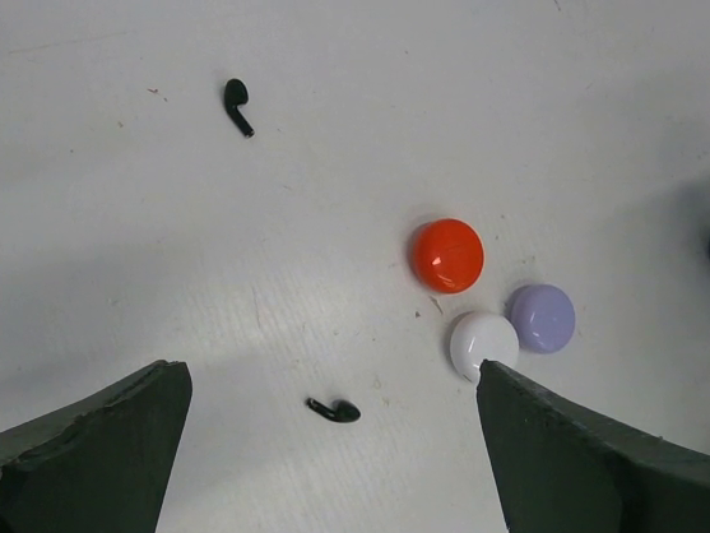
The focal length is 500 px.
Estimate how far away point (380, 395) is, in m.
0.319
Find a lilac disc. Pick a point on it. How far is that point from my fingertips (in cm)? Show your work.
Where the fingertips would meet: at (329, 370), depth: about 14.9 cm
Lilac disc: at (542, 311), depth: about 34.3 cm
Forward = object depth - fingertip depth = 34.3 - 14.9 = 19.4 cm
Right of the fingertips: about 14.6 cm
Down from the fingertips: about -1.7 cm
Distance = sqrt(forward^2 + right^2 + down^2) = sqrt(19.4^2 + 14.6^2 + (-1.7)^2) = 24.3 cm
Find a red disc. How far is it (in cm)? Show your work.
Position in the image: (449, 254)
Opposite edges: (448, 218), (448, 292)
Size in pixels = 292 - 218 = 74 px
Actual size: about 4.8 cm
Depth = focal length * actual size / size in pixels = 500 * 4.8 / 74 = 32.4 cm
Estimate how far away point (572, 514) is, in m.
0.088
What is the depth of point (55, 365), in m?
0.257
